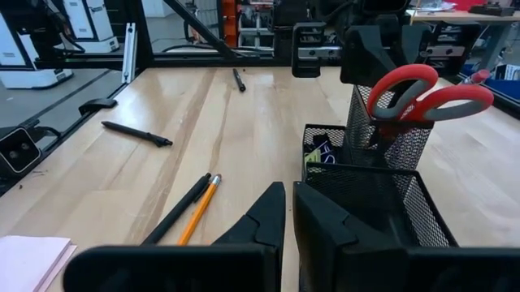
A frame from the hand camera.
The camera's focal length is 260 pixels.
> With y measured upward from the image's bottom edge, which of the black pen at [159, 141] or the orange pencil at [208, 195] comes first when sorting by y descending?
The black pen.
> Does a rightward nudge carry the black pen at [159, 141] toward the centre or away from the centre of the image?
Toward the centre.
